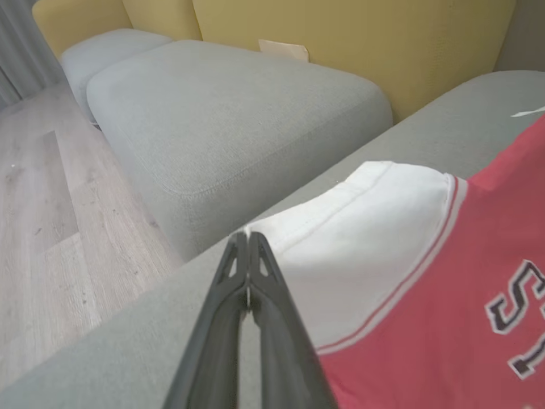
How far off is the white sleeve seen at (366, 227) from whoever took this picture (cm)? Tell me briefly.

The white sleeve seen at (366, 227) sits 16.0 centimetres from the camera.

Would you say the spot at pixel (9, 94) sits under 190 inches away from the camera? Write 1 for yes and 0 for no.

1

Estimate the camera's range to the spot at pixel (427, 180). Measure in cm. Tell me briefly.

Relative to the camera, the spot at pixel (427, 180) sits at a depth of 18.0 centimetres.

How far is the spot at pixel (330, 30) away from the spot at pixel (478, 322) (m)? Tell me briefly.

Going straight from the spot at pixel (330, 30) to the spot at pixel (478, 322) covers 0.762 metres.

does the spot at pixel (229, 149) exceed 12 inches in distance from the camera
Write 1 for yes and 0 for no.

1

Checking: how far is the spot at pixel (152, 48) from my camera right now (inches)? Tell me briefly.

From the lens, the spot at pixel (152, 48) is about 50.4 inches away.

